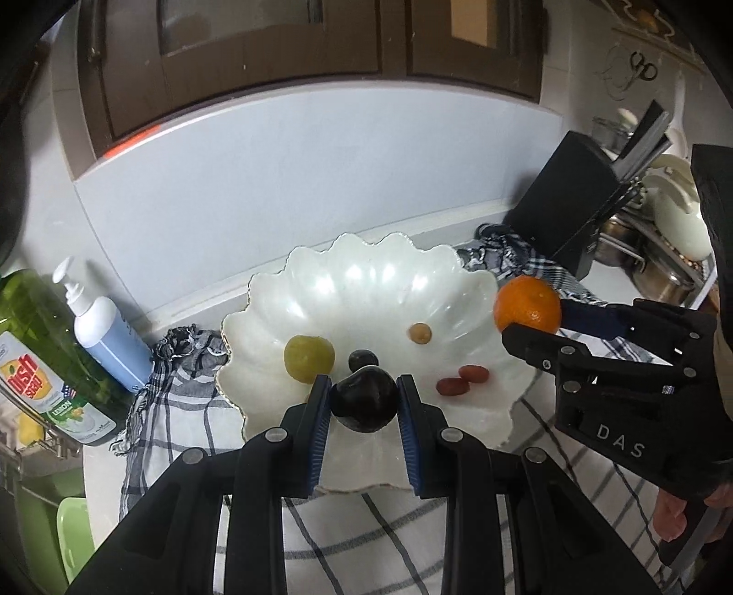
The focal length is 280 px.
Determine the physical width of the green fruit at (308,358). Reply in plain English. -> roughly 47 mm
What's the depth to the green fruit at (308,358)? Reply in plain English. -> I'd estimate 242 mm.
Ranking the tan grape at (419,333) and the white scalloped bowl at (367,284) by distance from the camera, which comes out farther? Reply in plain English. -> Farther: the white scalloped bowl
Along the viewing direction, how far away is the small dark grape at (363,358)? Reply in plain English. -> That's 259 mm.
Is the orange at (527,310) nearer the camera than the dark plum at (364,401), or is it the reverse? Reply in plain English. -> Going with the dark plum.
